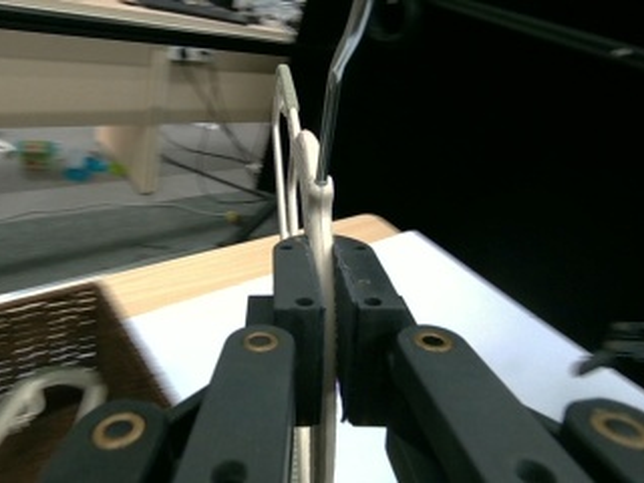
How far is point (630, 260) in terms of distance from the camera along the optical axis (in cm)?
102.1

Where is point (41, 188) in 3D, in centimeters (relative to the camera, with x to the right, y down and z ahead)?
(-118.5, -22.6, 172.8)

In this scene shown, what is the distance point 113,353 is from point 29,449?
10.0 cm

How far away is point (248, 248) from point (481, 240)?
0.812 metres

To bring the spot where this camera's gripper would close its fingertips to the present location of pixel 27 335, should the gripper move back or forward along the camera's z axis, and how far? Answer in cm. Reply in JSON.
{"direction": "forward", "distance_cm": 20.4}

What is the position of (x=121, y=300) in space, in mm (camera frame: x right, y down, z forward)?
(-244, 72, 509)

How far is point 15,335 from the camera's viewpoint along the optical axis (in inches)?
12.19

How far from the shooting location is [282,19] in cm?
170.2

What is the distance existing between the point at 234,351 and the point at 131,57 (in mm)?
1775

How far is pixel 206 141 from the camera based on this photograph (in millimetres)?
2568

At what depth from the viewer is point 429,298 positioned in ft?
2.198

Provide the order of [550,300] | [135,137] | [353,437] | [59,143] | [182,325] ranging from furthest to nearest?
1. [59,143]
2. [135,137]
3. [550,300]
4. [182,325]
5. [353,437]

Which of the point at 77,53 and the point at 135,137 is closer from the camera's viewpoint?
the point at 77,53

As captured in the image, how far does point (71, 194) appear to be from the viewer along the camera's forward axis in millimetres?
1756

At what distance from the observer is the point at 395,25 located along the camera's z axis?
140.1cm

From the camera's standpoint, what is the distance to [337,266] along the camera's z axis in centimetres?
9.8

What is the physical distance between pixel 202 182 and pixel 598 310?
171.4 cm

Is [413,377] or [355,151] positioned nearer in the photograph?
[413,377]

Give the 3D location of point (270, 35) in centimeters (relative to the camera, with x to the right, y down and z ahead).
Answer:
(-16.8, -66.7, 139.3)

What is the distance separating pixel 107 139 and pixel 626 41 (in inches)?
80.11

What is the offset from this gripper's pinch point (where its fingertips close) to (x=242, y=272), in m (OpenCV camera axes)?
(-0.116, 0.038, 0.509)

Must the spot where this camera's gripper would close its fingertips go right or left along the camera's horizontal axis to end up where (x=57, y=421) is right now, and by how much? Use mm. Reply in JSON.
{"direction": "left", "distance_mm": 224}

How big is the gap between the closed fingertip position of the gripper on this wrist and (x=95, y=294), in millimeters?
292

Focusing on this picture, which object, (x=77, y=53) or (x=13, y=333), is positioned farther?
(x=77, y=53)

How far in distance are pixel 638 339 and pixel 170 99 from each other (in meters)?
1.724

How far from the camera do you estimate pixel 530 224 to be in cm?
116.2

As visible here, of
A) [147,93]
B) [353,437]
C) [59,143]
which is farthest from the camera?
[59,143]
